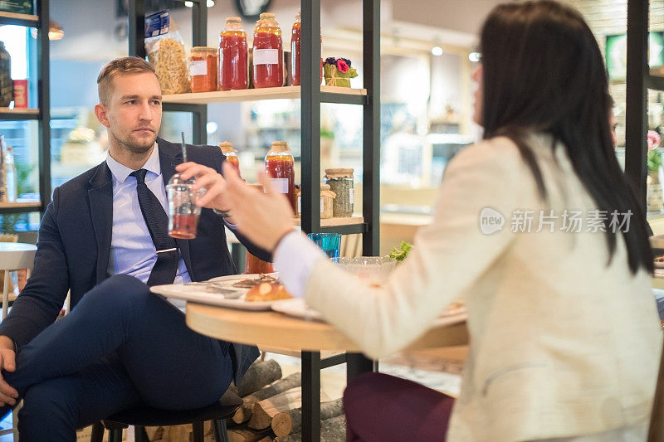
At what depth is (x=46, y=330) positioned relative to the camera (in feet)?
6.10

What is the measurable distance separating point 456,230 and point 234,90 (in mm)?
2020

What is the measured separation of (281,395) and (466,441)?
6.99 feet

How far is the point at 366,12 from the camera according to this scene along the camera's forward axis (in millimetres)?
2820

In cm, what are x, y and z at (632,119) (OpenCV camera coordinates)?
(112, -38, 281)

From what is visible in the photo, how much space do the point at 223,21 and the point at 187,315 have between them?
6775mm

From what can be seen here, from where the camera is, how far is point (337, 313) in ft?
3.98

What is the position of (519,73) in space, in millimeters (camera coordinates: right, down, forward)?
(307, -241, 1228)

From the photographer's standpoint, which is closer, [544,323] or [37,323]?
[544,323]

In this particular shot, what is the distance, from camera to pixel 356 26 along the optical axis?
307 inches

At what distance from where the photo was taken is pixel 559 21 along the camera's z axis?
1232 millimetres

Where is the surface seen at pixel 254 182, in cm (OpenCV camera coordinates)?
(-94, -47, 908)

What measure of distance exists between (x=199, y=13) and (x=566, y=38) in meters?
2.69

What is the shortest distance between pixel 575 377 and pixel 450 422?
0.22 meters

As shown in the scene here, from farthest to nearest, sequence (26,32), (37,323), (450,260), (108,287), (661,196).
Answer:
(26,32) → (661,196) → (37,323) → (108,287) → (450,260)

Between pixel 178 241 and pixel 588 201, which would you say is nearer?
pixel 588 201

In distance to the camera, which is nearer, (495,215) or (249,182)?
(495,215)

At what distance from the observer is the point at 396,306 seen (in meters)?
1.15

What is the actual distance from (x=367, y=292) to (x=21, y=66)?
10.5ft

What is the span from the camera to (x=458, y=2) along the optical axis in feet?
27.0

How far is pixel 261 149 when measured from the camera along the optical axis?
9.86 meters

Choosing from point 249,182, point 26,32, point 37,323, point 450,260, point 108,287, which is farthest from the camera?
point 249,182

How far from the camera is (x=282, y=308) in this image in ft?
4.83
